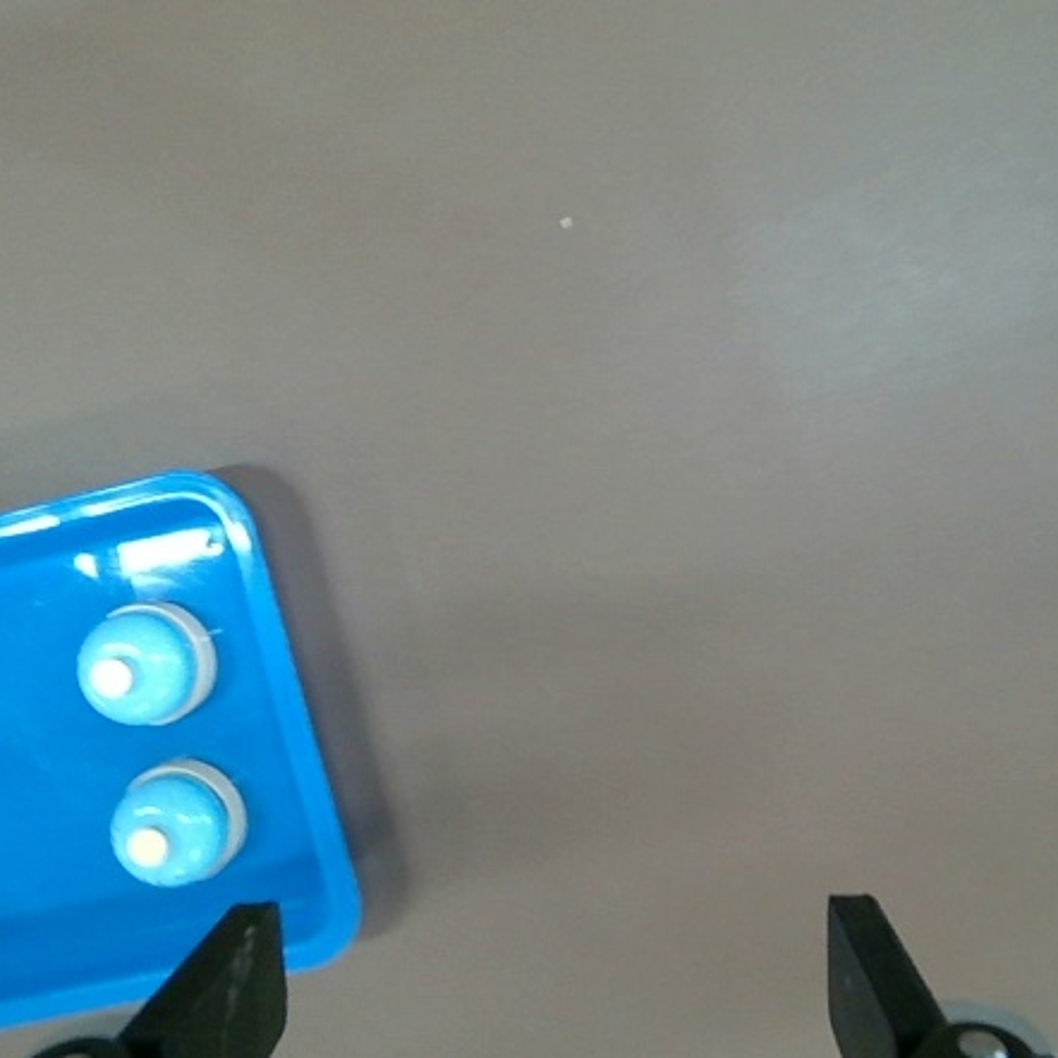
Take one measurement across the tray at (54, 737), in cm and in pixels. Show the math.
Actual size ≈ 26.3 cm
Opposite edges: (10, 512), (108, 1005)
Apparent size = √((108 - 10)² + (1005 - 512)²) = 503 px
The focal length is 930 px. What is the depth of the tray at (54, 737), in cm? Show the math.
Distance = focal length · actual size / apparent size = 930 · 26.3 / 503 = 48.6 cm
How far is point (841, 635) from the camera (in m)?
0.467
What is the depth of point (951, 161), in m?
0.436
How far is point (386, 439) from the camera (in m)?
0.472
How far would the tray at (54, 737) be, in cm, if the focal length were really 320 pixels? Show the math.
Distance = focal length · actual size / apparent size = 320 · 26.3 / 503 = 16.7 cm
